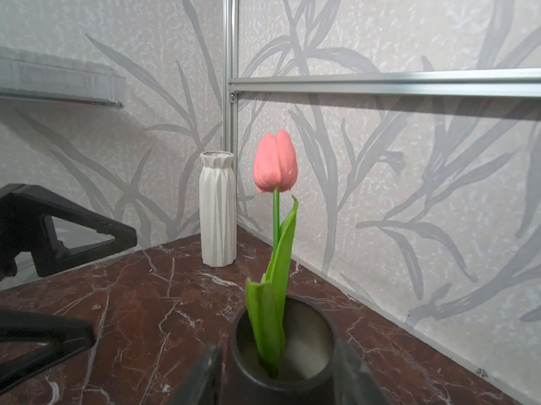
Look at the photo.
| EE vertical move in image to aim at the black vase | Down |
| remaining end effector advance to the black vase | 1.2 cm |
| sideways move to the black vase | 0.8 cm right |
